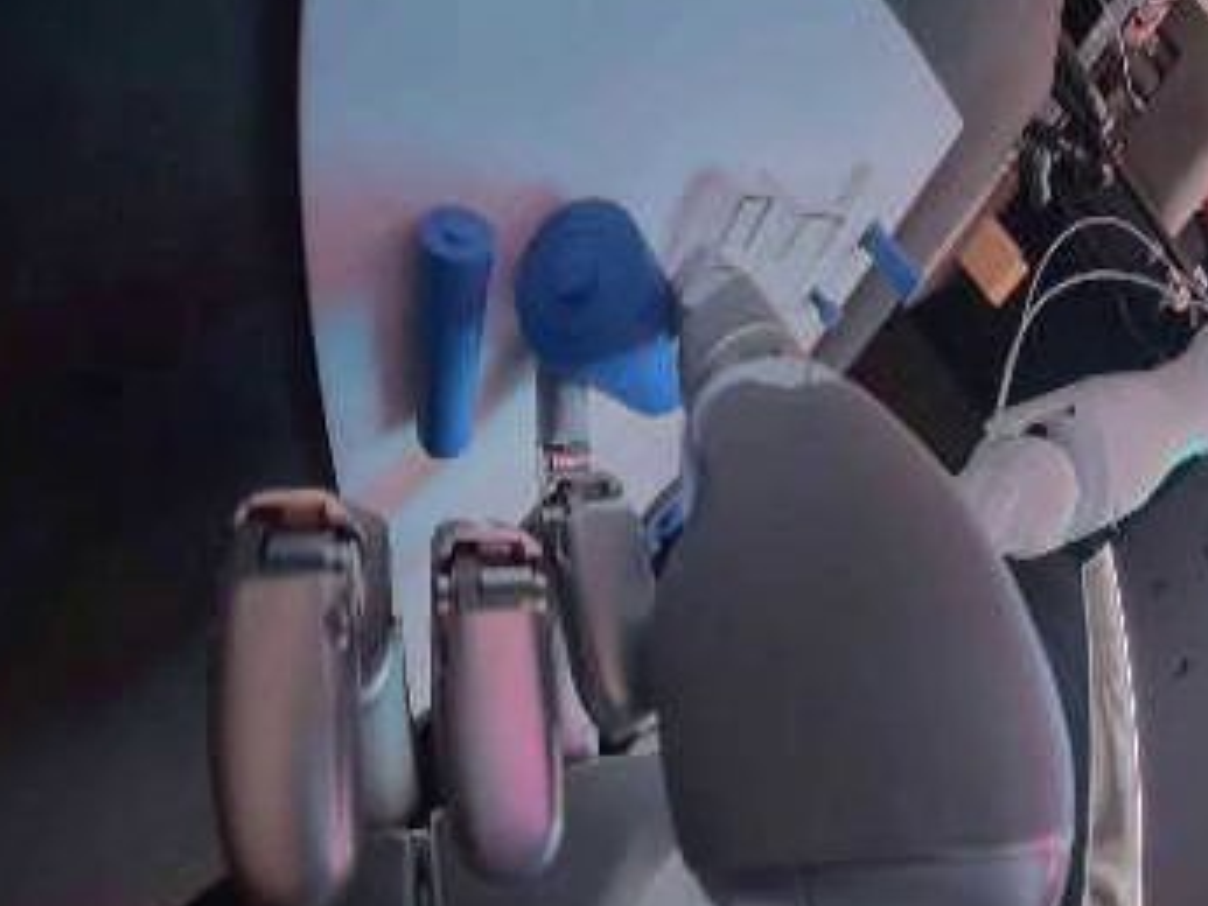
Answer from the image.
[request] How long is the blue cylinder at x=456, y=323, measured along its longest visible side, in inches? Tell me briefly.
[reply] From one end to the other, the blue cylinder at x=456, y=323 is roughly 1.9 inches.
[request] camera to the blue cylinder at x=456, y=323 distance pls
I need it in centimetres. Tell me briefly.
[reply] Measured from the camera, the blue cylinder at x=456, y=323 is 8.3 centimetres away.
